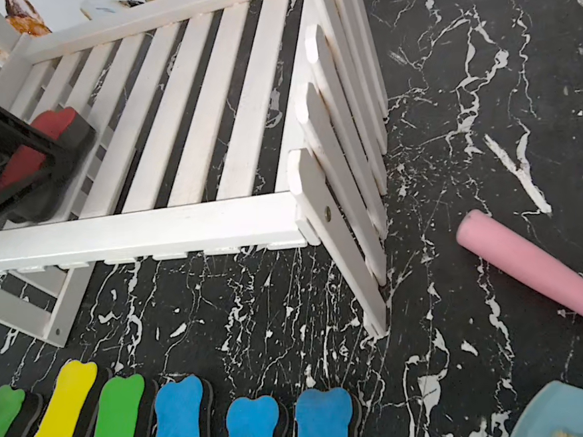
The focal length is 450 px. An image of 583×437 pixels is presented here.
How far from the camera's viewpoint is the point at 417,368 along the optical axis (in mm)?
284

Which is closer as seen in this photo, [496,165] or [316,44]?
[316,44]

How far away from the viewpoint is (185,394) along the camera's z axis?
32.1 cm

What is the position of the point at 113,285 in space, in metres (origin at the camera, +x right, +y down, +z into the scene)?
(-0.164, 0.059, 0.430)

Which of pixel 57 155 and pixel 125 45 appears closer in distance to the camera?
pixel 57 155

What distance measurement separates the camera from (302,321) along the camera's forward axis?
0.33 m

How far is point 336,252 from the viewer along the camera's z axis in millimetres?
214

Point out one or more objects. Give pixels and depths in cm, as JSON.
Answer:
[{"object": "red eraser", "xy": [60, 120], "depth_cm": 31.2}, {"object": "light-blue dustpan", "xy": [537, 424], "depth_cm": 23.8}, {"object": "pink handle", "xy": [541, 270], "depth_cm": 26.2}]

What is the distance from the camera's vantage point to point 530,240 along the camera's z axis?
0.29 metres

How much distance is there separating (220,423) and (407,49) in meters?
0.35

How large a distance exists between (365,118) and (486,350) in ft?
0.54

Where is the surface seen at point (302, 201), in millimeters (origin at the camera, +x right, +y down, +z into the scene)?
(5, -6, 182)

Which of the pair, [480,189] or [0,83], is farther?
[0,83]

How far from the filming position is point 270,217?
0.21 m

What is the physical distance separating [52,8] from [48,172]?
0.52m

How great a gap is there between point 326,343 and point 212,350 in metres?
0.09

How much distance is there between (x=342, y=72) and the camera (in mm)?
266

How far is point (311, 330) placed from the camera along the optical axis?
1.076 feet
